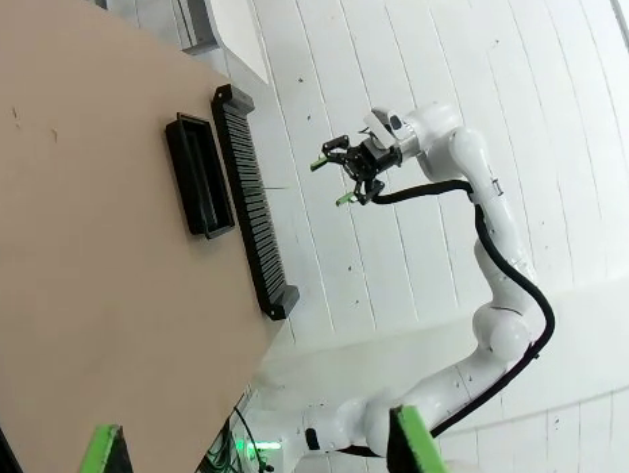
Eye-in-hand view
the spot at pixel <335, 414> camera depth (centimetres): 105.1
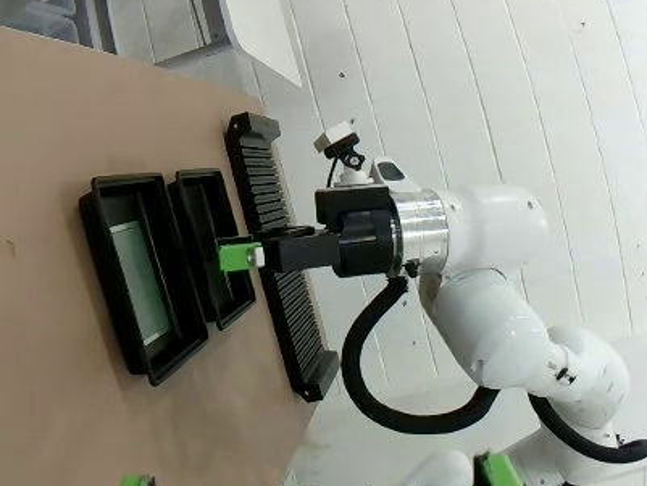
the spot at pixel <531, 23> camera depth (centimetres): 191.9
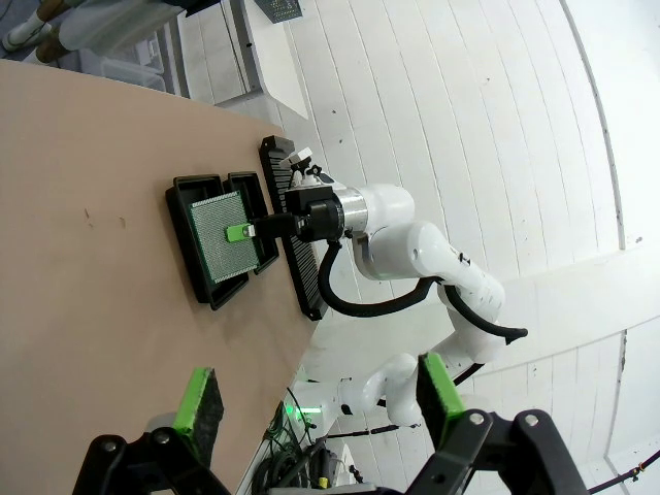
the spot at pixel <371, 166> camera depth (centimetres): 203.6
